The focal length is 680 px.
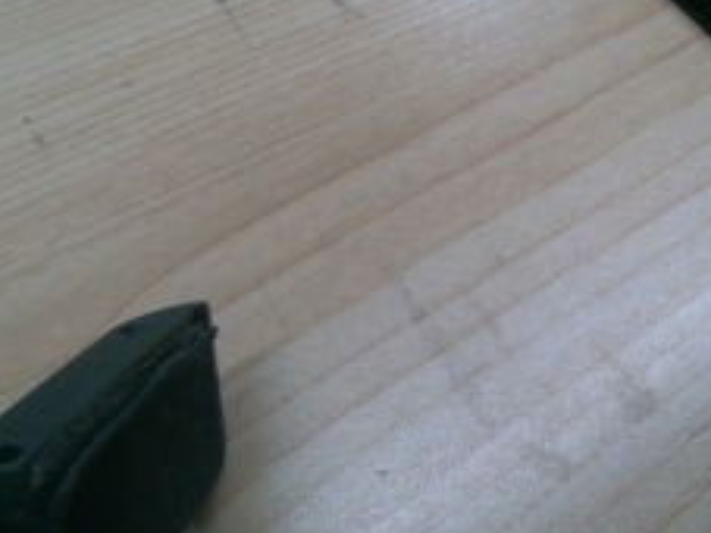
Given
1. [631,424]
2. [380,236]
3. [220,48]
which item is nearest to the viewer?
[631,424]

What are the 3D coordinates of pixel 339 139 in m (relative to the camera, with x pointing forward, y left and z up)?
(0.127, 0.002, 0.023)

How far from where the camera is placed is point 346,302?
0.111 m

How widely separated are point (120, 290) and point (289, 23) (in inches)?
2.51

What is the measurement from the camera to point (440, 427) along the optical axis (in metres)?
0.099

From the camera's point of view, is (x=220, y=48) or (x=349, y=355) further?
(x=220, y=48)

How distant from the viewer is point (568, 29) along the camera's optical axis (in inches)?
5.22

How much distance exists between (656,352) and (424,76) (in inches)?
2.67

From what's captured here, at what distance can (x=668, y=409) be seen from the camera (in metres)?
0.095

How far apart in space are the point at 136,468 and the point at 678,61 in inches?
4.60

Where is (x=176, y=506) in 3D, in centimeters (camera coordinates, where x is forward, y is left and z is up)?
(8.0, 2.0, -2.7)

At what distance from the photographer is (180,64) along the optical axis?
141mm

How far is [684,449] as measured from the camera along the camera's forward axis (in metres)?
0.092

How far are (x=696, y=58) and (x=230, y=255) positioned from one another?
0.095m

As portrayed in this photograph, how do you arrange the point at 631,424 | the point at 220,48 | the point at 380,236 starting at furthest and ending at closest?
the point at 220,48
the point at 380,236
the point at 631,424

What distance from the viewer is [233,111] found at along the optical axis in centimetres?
13.4

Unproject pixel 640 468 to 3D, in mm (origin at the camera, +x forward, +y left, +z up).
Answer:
(92, -41, -29)

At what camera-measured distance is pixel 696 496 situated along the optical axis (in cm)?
8.8

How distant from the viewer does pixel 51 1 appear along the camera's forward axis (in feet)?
0.507

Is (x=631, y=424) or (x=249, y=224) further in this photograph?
(x=249, y=224)

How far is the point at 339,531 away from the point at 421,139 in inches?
2.70
